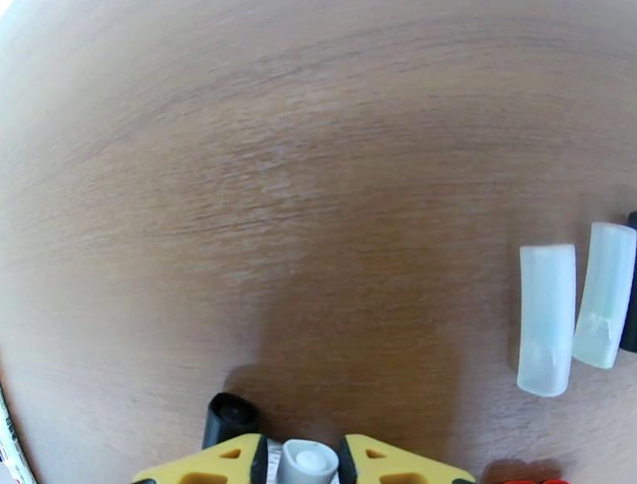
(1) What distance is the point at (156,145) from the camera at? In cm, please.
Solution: 10cm
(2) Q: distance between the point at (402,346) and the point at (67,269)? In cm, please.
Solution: 13cm
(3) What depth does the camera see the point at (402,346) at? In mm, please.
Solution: 84mm
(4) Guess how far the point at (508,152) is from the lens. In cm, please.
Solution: 8cm
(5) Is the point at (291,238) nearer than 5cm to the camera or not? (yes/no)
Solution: no
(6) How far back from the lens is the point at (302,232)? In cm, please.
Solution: 9cm
